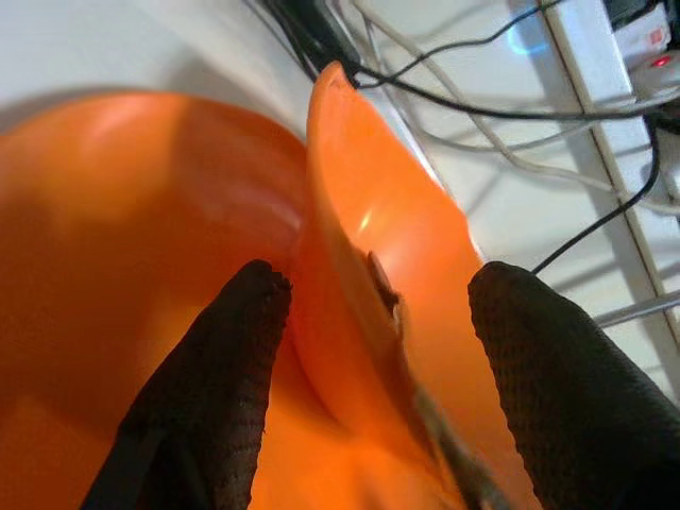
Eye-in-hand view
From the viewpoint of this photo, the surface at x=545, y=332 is 0.072 meters away.
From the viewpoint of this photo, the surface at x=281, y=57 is 0.334 meters away.
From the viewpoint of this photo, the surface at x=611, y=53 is 0.394 meters away.
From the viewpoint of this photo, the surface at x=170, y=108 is 0.159 meters away.
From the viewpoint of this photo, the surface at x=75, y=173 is 0.124 meters away.
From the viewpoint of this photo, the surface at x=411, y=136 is 0.475 meters away.
